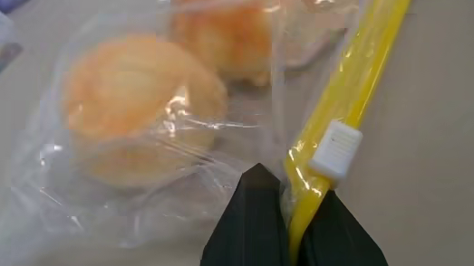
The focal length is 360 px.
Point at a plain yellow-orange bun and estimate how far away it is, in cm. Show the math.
Pixel: (140, 99)
Endpoints: (69, 131), (222, 84)
Size in the image = sqrt((222 - 69)^2 + (131 - 84)^2) = 160 px
Actual size: about 6.4 cm
Distance from the camera = focal length * actual size / size in the image = 360 * 6.4 / 160 = 14.4 cm
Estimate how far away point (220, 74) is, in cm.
16.3
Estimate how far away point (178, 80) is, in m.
0.144
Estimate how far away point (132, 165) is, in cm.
13.7
